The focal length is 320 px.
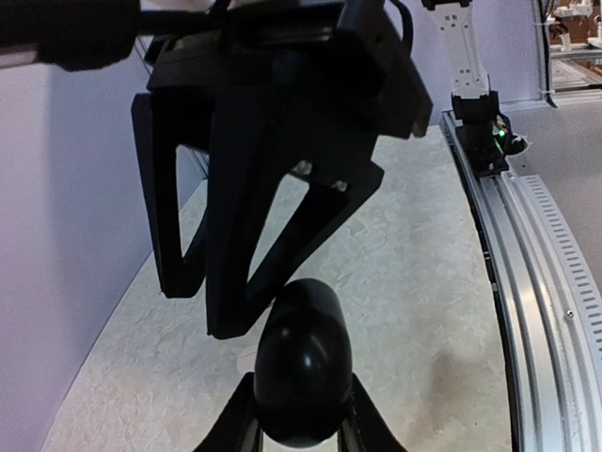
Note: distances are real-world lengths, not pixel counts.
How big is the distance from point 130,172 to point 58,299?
1.193 feet

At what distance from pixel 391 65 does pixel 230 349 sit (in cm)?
43.3

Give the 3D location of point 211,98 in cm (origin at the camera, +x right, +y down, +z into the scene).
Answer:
(-2.6, -3.7, 8.9)

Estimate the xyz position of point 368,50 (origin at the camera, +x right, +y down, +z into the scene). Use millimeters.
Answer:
(15, -37, 62)

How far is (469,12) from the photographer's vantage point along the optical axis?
0.313 metres

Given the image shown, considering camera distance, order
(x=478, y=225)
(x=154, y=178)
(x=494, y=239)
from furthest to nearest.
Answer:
(x=478, y=225)
(x=494, y=239)
(x=154, y=178)

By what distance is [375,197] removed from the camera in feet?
1.879

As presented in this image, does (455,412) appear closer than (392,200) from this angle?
Yes

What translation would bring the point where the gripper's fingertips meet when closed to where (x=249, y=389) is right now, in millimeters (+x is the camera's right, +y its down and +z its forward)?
(-14, -5, -10)

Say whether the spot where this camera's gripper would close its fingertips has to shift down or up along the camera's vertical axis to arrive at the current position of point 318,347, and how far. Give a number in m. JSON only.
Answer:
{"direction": "up", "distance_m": 0.024}

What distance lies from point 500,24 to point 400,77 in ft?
2.514

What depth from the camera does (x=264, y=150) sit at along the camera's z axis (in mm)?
70

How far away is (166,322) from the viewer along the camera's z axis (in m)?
0.515

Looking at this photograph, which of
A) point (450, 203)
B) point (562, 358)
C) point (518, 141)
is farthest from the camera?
point (518, 141)

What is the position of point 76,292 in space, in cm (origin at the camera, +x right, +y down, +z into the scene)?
(-46.0, 14.6, 54.4)

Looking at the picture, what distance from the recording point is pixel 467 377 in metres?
0.276

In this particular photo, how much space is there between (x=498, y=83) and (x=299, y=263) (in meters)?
0.808

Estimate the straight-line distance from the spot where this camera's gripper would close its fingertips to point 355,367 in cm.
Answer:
27.8

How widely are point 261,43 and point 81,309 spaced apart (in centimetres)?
68.6

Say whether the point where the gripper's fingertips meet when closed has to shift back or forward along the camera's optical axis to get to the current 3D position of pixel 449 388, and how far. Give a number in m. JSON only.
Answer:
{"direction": "forward", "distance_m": 0.183}

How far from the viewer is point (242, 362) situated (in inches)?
14.94

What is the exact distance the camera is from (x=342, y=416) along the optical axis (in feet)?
0.215

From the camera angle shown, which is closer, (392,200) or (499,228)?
(499,228)

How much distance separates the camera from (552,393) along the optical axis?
21.6 centimetres

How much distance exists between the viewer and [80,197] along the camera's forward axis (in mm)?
586

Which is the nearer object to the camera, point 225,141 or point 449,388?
point 225,141

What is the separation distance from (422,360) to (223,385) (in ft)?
0.832
